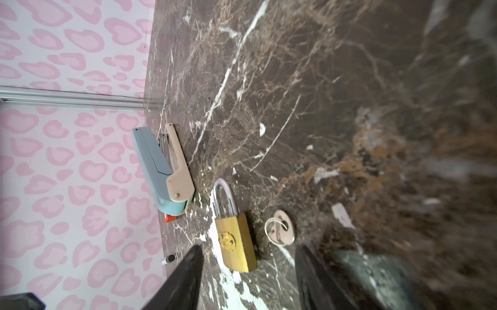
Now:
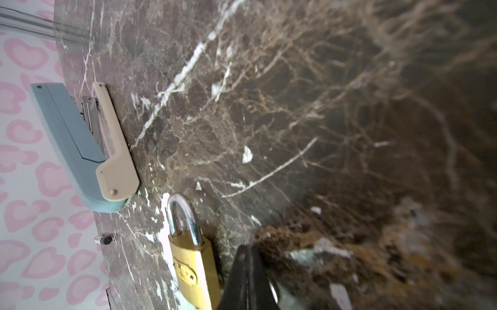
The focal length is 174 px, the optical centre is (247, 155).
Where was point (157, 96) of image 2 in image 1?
[205, 116]
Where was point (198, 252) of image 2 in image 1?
[234, 217]
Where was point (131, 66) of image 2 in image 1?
[189, 103]
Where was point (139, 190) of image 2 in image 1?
[194, 196]
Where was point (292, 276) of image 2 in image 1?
[305, 214]
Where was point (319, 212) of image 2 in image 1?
[312, 148]
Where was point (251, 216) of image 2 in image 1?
[270, 176]
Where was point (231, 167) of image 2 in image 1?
[253, 144]
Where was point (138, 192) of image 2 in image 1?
[194, 199]
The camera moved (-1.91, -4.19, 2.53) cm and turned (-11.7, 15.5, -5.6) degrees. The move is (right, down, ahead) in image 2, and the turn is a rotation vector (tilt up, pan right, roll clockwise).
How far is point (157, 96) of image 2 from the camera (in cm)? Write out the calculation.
In image 1: (205, 116)
Lens distortion: small
With the camera's turn undone = (205, 116) rotated by (11.7, -15.5, 5.6) degrees = (151, 62)
Disparity in y = 62 - 96 = -34 px
Pixels from centre = 62 - 155 = -93 px
Depth = (focal length * move down - pixels from centre * move ahead) / disparity = (174 * (-4.19) - (-93) * 2.53) / (-34) = (-729.06 - (-235.29)) / (-34) = -493.77 / (-34) = 14.5 cm
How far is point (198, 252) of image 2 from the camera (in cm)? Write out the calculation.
In image 1: (234, 217)
Lens distortion: small, but non-square pixels can throw off triangulation
Depth: about 10.9 cm
